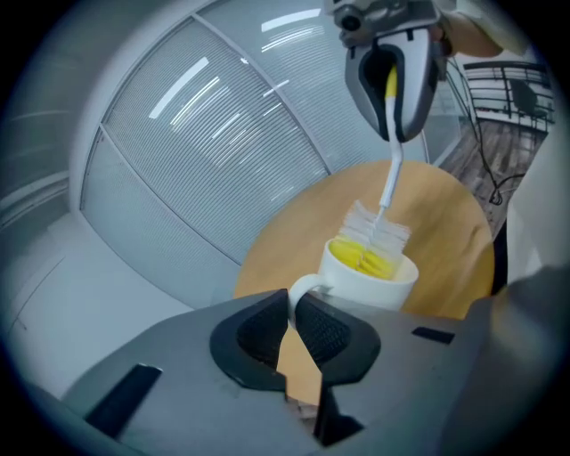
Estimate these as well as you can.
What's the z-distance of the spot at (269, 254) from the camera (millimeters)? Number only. 606
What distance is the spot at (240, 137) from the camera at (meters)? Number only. 0.707
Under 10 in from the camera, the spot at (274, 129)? No
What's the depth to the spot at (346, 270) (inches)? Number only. 3.7
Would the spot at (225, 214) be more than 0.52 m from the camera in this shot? Yes
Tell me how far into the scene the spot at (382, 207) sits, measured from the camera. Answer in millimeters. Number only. 104
